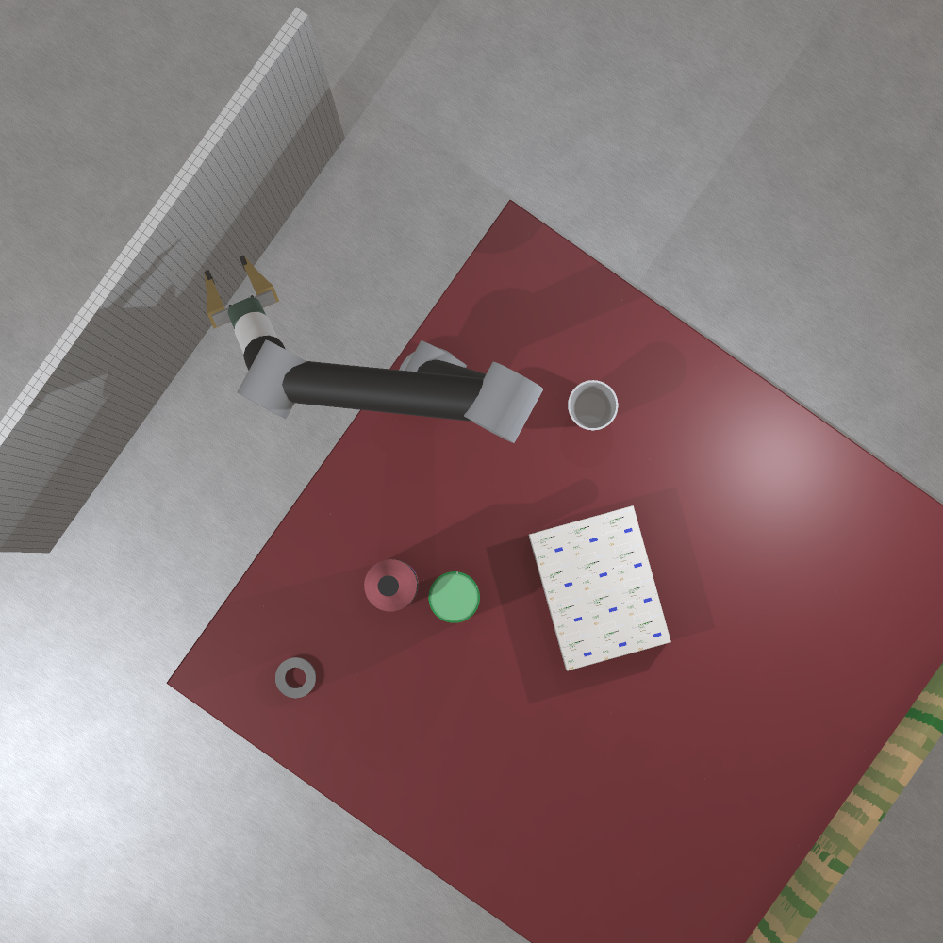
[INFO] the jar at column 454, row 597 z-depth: 4.67 meters
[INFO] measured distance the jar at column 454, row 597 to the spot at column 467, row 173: 1.30 meters
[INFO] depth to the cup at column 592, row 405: 4.81 meters
